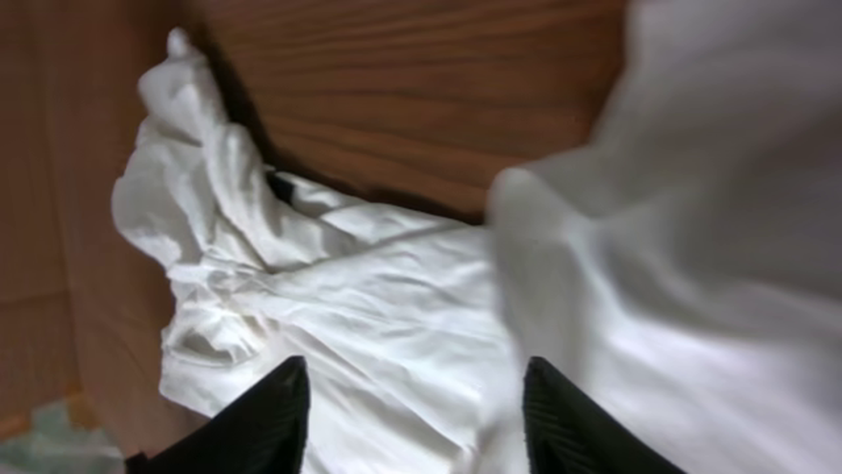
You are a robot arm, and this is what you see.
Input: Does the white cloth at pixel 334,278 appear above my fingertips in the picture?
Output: yes
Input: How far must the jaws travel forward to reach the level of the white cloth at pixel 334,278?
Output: 10.6 centimeters
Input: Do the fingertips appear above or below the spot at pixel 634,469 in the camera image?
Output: above
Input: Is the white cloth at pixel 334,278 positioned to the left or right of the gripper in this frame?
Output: left
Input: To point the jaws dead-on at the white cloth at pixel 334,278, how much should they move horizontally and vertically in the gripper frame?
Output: left by 4.0 centimeters; down by 3.3 centimeters
